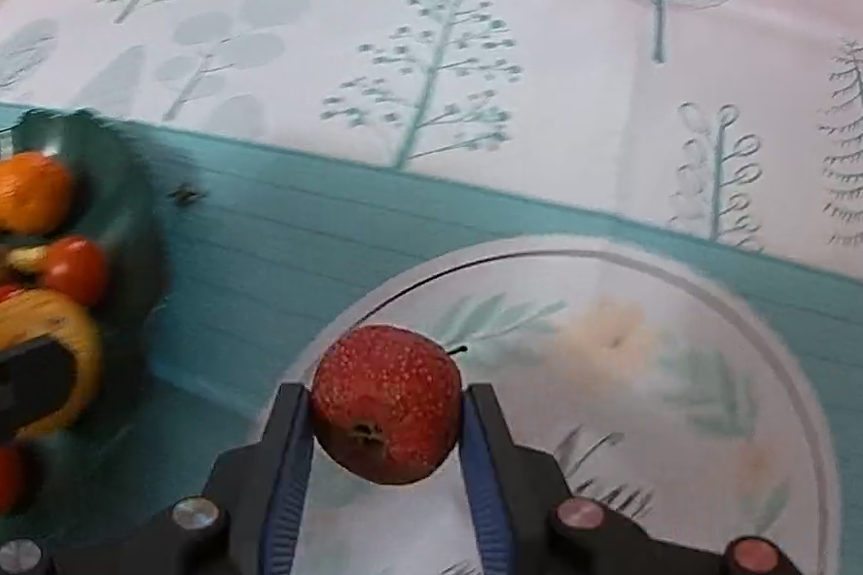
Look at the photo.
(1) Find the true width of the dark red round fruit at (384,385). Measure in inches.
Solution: Around 1.1 inches
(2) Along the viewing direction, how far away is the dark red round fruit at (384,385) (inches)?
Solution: Around 4.3 inches
